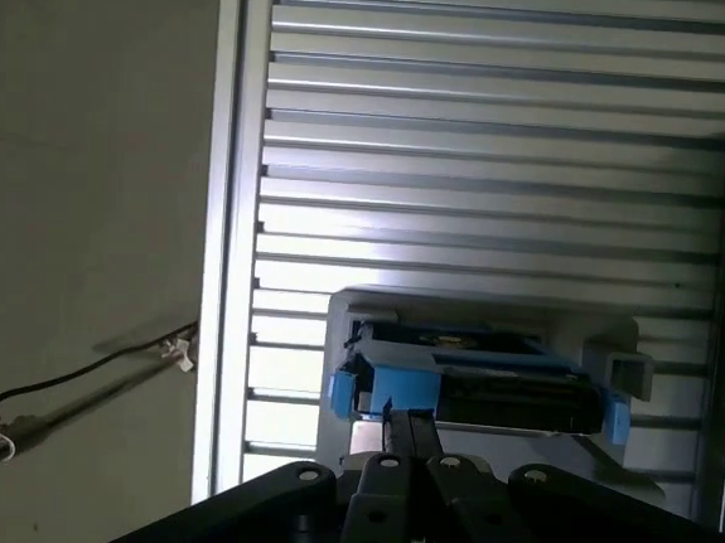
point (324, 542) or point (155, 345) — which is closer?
point (324, 542)

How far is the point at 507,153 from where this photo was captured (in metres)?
0.34

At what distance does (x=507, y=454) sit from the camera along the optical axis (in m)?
0.32

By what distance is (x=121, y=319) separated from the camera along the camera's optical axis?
1146 mm

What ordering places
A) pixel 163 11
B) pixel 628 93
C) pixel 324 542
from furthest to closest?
pixel 163 11, pixel 628 93, pixel 324 542

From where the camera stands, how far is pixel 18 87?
114.9 centimetres

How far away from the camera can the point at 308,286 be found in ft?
1.16

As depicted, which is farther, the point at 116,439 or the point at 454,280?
the point at 116,439

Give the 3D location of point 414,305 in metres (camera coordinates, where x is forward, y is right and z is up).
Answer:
(0.348, 0.036, -0.024)

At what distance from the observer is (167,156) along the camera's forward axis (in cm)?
113.9

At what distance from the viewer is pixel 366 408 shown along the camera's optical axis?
197mm

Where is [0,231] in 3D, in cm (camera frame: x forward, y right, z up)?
(115.4, -83.6, 9.3)

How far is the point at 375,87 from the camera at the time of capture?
1.145 ft

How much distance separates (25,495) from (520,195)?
53.79 inches

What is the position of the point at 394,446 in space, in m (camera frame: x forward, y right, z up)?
(0.141, 0.009, -0.050)

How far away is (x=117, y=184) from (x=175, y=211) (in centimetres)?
14.8

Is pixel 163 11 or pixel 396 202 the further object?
pixel 163 11

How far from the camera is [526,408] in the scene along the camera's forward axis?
0.644 feet

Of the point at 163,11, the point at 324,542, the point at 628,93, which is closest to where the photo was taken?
the point at 324,542

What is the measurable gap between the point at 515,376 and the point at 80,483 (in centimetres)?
129.7

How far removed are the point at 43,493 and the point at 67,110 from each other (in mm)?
902

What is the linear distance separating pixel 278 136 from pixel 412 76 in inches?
4.05

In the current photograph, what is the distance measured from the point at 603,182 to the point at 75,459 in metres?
1.29
